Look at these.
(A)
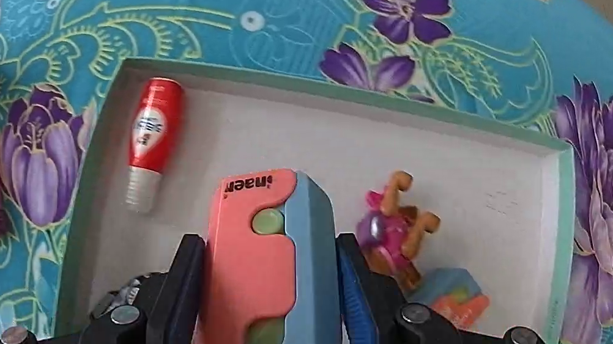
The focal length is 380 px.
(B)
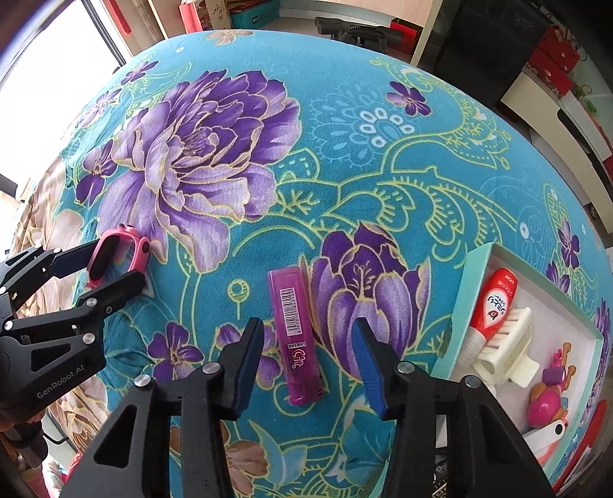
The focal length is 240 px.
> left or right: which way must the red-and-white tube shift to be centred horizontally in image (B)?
left
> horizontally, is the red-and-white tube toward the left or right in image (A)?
left
